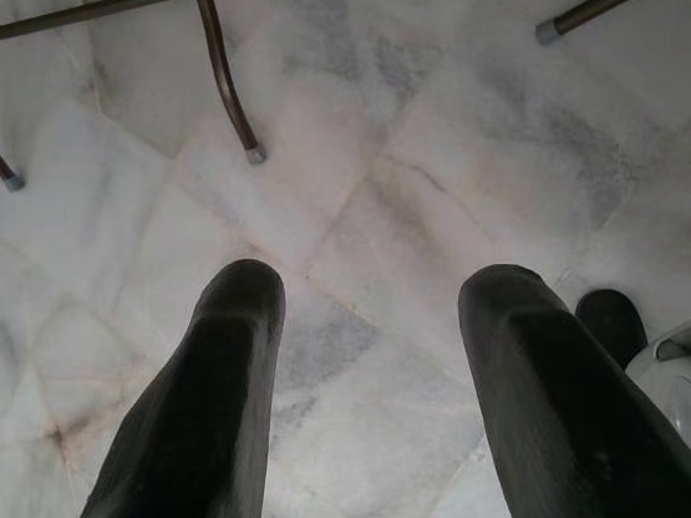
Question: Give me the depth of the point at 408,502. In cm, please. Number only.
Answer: 64.7

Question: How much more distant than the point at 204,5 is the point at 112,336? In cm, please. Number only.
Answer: 18.6

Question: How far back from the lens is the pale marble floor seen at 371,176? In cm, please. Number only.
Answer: 67.1

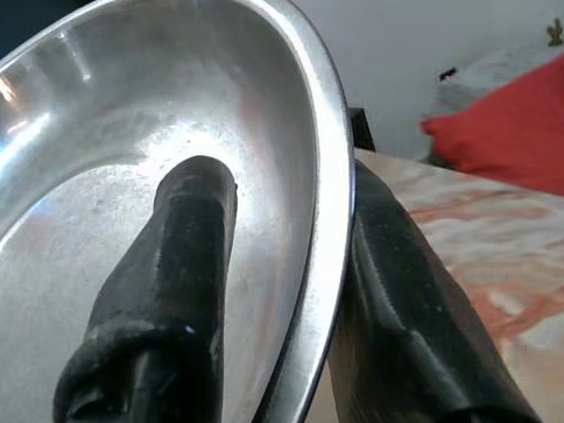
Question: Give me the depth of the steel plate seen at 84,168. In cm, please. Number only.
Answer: 17.3

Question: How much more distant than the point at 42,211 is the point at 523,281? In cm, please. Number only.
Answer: 13.3

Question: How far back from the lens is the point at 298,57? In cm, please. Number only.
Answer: 9.9

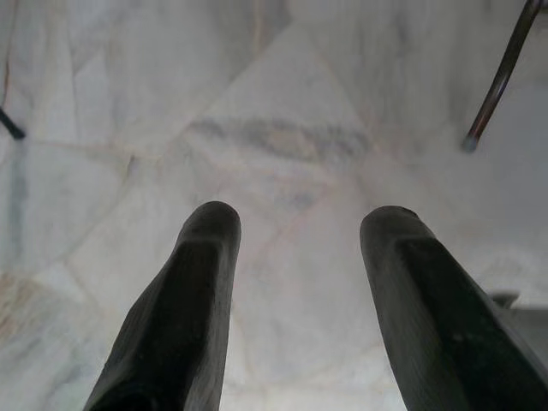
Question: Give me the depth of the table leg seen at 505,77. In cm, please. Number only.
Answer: 55.2

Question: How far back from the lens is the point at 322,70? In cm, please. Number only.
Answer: 71.0

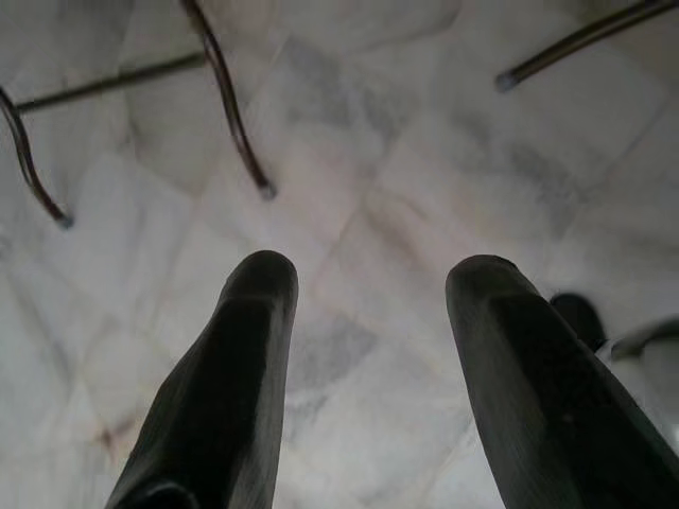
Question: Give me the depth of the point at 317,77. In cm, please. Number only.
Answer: 70.9

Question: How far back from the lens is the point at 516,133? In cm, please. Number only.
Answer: 61.9

